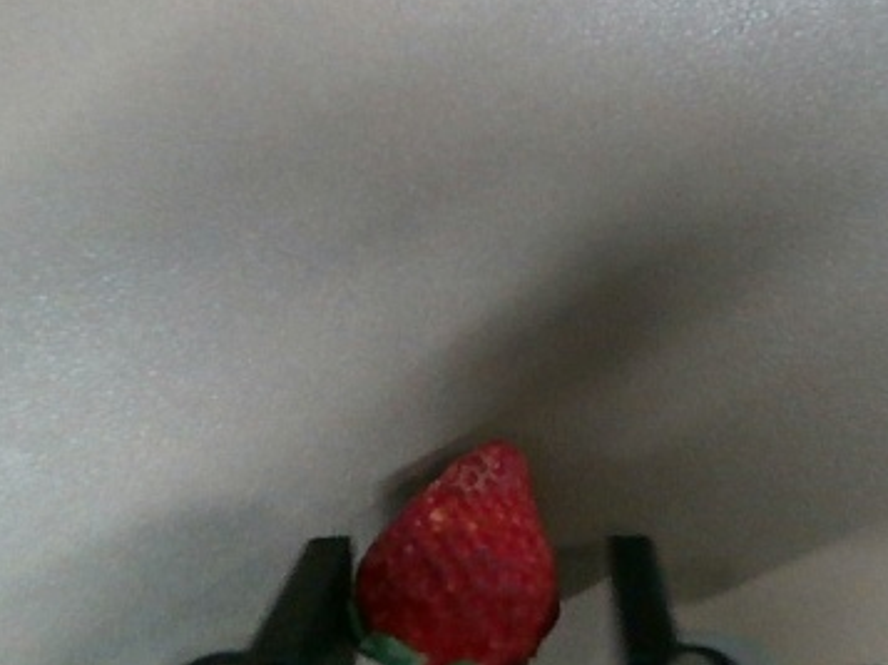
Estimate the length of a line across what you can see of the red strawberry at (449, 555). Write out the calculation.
True size ≈ 2.9 cm
Opposite edges: (392, 523), (556, 616)
Size in the image = √((556 - 392)² + (616 - 523)²) = 189 px
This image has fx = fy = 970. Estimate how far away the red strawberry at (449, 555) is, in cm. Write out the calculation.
Depth = focal length · true size / size in the image = 970 · 2.9 / 189 = 14.9 cm
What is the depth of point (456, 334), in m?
0.16
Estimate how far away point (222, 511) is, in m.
0.17
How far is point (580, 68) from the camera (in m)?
0.15
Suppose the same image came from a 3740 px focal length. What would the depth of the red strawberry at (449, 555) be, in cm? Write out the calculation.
Depth = focal length · true size / size in the image = 3740 · 2.9 / 189 = 57.4 cm
